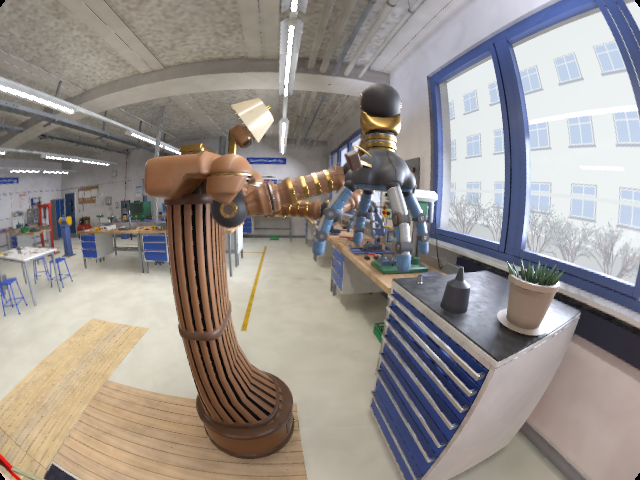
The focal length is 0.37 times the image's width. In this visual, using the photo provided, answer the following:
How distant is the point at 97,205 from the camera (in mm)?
6735

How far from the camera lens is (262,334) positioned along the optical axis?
7.737ft

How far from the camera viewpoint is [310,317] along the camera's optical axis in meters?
2.805

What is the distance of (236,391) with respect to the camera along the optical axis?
0.951 m

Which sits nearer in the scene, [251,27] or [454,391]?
[454,391]

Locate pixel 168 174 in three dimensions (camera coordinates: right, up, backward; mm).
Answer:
(-466, 202, -613)

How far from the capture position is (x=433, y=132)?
2.220 metres

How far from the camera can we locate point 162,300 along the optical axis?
2828mm

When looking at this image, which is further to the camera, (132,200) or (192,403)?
(132,200)

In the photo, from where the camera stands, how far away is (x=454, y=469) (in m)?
0.649

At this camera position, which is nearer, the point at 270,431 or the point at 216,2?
the point at 270,431

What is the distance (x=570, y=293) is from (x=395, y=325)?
103.9cm

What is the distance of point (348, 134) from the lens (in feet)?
17.512

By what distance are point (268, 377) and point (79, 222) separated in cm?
1098.2

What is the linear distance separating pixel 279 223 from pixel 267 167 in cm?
199.0

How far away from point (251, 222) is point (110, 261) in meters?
4.422

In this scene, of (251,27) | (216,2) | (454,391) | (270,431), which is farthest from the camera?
(251,27)

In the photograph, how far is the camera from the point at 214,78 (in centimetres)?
271.2

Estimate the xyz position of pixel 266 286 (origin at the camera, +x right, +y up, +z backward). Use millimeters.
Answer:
(-866, -752, -3744)

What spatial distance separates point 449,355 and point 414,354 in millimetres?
201

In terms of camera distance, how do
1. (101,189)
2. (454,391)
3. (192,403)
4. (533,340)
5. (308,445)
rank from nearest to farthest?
(533,340) < (454,391) < (308,445) < (192,403) < (101,189)

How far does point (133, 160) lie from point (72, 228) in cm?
465.2

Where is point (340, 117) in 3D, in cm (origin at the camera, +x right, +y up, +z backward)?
(50.7, 302.9, -535.3)
